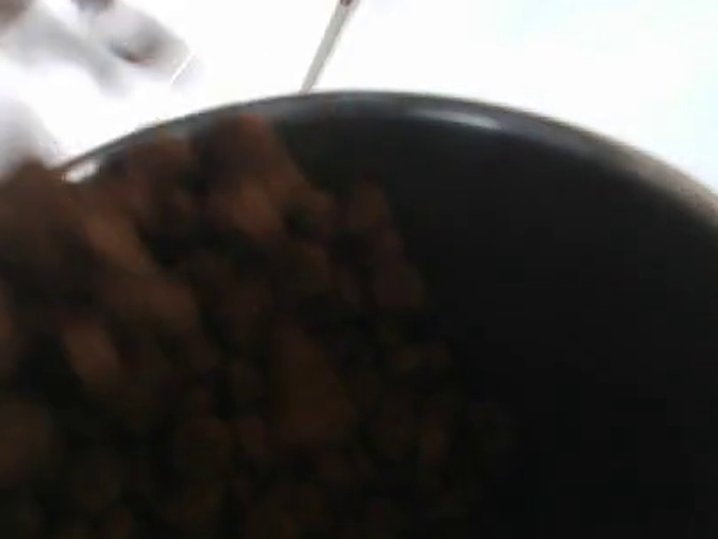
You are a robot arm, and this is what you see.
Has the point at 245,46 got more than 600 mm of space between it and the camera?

No.

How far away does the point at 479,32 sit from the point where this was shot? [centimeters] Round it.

52 cm.

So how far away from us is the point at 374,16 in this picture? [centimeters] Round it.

55 cm.

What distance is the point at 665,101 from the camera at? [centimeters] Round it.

49 cm.

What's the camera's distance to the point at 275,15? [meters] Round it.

0.50 m.

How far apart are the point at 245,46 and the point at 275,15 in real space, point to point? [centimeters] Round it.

3 cm.

